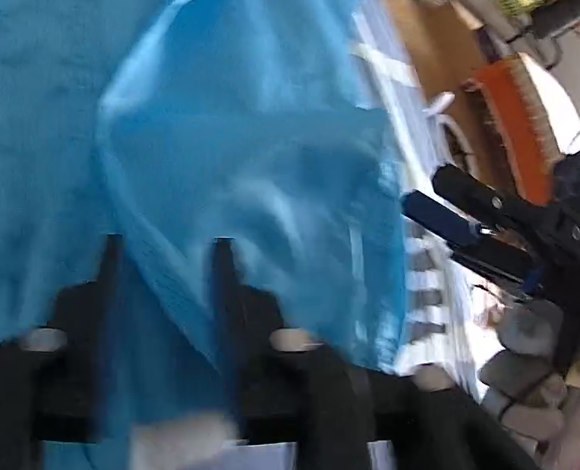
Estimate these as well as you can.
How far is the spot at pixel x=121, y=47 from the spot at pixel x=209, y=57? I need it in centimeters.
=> 6.0 centimeters
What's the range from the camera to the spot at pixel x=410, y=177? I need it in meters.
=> 0.409 meters
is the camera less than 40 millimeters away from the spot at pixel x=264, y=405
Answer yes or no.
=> No
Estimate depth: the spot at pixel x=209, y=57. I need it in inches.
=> 11.0 inches
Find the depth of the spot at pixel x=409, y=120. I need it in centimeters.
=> 44.5 centimeters
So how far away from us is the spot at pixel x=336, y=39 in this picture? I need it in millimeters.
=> 375 millimeters
